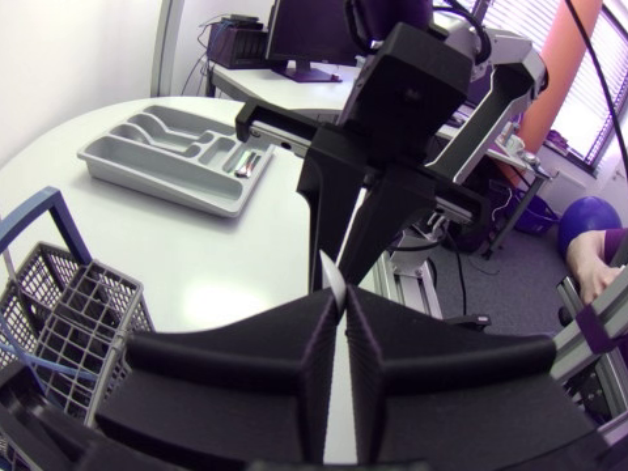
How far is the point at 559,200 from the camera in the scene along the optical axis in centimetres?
240.7

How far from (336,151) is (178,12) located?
0.92 metres

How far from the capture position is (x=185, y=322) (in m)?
0.33

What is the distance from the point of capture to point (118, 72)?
2.594ft

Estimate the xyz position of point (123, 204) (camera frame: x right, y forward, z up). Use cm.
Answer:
(-33.5, 44.1, 4.7)

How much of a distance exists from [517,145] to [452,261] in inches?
32.80

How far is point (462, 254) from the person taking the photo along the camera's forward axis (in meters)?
1.79

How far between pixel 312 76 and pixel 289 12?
1.301 feet

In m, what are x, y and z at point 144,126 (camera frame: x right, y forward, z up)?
(-0.408, 0.587, 0.247)

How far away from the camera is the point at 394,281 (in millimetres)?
419

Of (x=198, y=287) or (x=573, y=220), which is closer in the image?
(x=198, y=287)

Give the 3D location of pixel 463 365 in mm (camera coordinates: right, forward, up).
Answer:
(22, 37, -20)

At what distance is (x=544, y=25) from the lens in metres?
1.49

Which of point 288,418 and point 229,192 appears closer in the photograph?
point 288,418

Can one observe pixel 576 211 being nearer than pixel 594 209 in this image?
No

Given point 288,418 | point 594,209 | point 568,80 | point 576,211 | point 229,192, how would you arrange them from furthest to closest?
point 576,211, point 594,209, point 568,80, point 229,192, point 288,418

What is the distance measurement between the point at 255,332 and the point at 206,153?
0.56 metres

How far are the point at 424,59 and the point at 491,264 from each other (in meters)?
2.05

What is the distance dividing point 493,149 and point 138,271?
1667 millimetres

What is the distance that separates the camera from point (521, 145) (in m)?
1.36

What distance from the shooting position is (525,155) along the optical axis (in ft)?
4.64

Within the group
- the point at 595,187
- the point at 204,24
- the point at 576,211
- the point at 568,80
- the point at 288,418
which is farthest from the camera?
the point at 595,187

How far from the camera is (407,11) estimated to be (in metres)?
0.14
